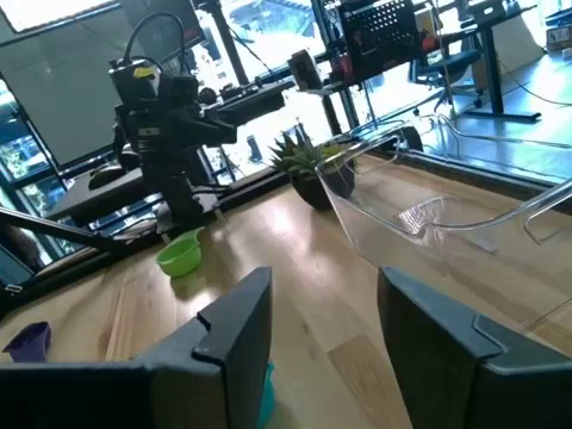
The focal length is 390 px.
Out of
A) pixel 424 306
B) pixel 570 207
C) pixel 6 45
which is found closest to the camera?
pixel 424 306

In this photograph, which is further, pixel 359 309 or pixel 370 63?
pixel 370 63

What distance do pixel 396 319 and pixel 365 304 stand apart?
0.288 meters

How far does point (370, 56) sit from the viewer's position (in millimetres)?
2347

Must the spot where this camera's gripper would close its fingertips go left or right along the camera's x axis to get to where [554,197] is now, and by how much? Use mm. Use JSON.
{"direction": "right", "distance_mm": 150}

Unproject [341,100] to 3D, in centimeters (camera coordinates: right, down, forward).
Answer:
(50.2, -102.7, 347.1)

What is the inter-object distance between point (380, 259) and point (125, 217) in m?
0.803

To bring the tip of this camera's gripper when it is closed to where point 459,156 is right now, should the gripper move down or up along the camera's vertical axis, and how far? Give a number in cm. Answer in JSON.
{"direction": "up", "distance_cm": 10.9}

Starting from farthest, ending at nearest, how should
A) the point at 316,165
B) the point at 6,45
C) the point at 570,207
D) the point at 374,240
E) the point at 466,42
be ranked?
the point at 466,42 → the point at 6,45 → the point at 316,165 → the point at 374,240 → the point at 570,207

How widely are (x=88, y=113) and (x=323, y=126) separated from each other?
1.826 m

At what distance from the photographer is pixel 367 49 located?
2.324 metres

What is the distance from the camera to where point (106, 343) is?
476 mm

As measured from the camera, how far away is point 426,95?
3.580 metres

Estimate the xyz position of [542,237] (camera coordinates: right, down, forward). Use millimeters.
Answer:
(179, 16, 263)

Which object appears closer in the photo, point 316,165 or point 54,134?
point 316,165

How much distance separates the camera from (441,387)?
0.070 m

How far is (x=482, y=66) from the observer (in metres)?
3.473

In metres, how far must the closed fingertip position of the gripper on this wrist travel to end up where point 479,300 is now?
0.262

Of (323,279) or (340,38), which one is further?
(340,38)

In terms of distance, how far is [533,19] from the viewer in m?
3.610

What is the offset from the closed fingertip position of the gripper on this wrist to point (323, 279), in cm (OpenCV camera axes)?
(2.9, 5.3, 32.0)

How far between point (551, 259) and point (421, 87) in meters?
3.619

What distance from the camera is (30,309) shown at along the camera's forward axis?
0.669 metres

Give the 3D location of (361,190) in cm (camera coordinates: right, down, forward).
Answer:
(12.1, -3.9, 61.1)

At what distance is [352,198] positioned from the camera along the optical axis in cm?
59.6

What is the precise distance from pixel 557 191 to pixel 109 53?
3.109 meters

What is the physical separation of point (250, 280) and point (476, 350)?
0.167 ft
